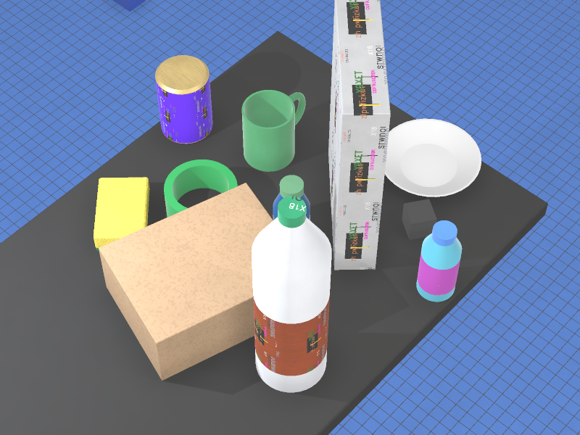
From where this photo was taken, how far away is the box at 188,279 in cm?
Approx. 151cm

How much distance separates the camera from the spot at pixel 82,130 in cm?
Approx. 302cm

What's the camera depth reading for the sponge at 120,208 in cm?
Approx. 165cm

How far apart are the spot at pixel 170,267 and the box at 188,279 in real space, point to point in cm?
Approx. 3cm

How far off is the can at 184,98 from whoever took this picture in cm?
Approx. 168cm

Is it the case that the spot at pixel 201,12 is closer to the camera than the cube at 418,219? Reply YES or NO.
NO

